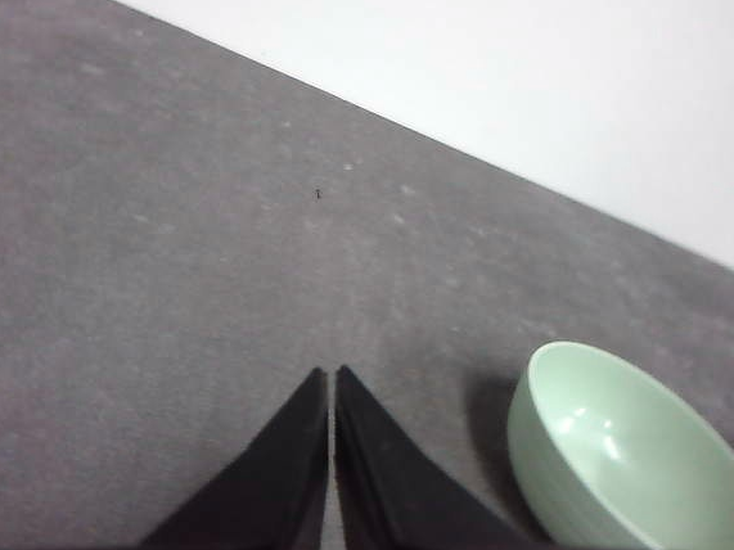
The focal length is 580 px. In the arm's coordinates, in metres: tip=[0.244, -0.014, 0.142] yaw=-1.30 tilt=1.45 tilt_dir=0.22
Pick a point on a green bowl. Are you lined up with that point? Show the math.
Green bowl: at (612, 456)
Going straight down, the gripper lands: below the image
Error right in the image ≈ 0.217 m
Error up in the image ≈ 0.146 m
Image right, in the arm's axes = (cos(yaw), sin(yaw)) = (cos(-1.30), sin(-1.30)) = (0.267, -0.964)
Image up, in the arm's axes = (-sin(yaw), cos(yaw)) = (0.964, 0.267)
Move = error right * image right + error up * image up = 0.217 * (0.267, -0.964) + 0.146 * (0.964, 0.267) = (0.199, -0.170) m
Goal = tip + move = (0.244, -0.014) + (0.199, -0.170) = (0.443, -0.184) m
Distance to move = sqrt(0.199^2 + (-0.170)^2) = 0.262 m
Lined up (within 0.02 m)? 0.262 >= 0.02, so no
